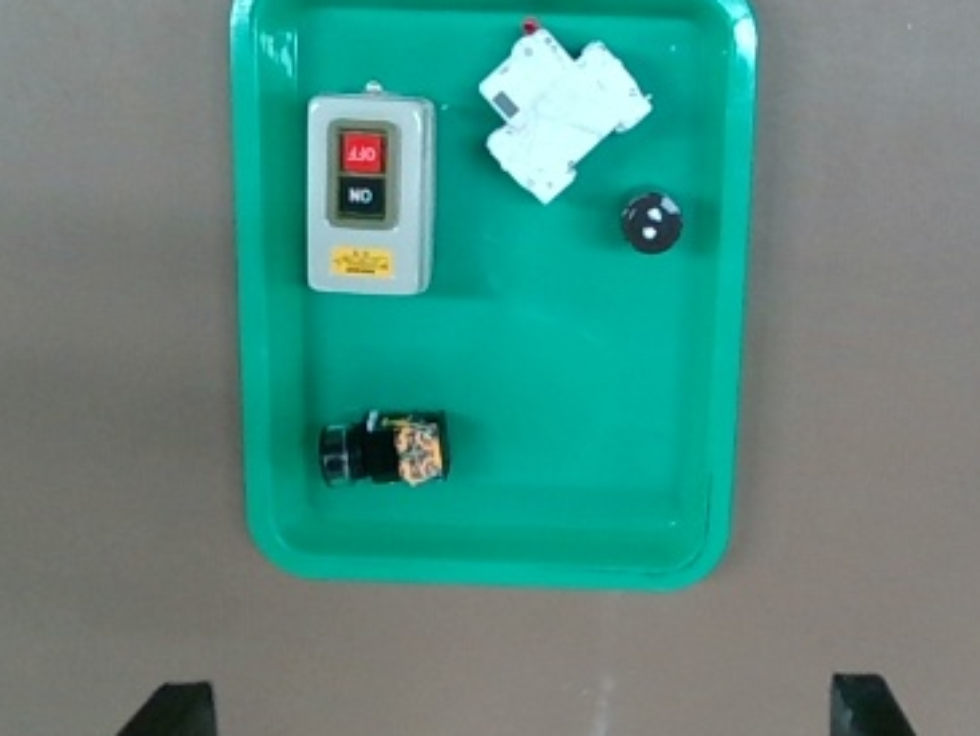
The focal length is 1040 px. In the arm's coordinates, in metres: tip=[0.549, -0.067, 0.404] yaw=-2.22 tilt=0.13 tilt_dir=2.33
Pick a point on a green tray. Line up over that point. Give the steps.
Green tray: pixel (577, 354)
Going straight down, the gripper lands at: (590, 260)
Offset right in the picture ≈ -0.009 m
Offset up in the picture ≈ -0.052 m
Picture right, in the arm's axes = (cos(yaw), sin(yaw)) = (cos(-2.22), sin(-2.22)) = (-0.605, -0.797)
Picture up, in the arm's axes = (-sin(yaw), cos(yaw)) = (0.797, -0.605)
Move = offset right × picture right + offset up × picture up = -0.009 × (-0.605, -0.797) + (-0.052) × (0.797, -0.605) = (-0.036, 0.039) m
New position = tip + move = (0.549, -0.067) + (-0.036, 0.039) = (0.513, -0.028) m
Length of the move = √((-0.036)² + 0.039²) = 0.053 m
Already lined up (within 0.02 m)? 0.053 ≥ 0.02, so no
